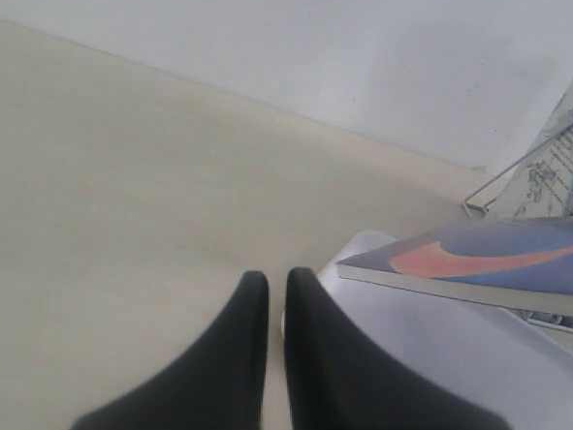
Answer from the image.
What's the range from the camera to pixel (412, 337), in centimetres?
38.4 cm

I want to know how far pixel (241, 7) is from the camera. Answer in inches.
23.8 in

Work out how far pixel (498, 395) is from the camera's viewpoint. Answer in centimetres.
36.3 cm

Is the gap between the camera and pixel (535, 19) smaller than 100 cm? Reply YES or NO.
YES

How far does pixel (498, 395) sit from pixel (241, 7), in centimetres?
51.4 cm

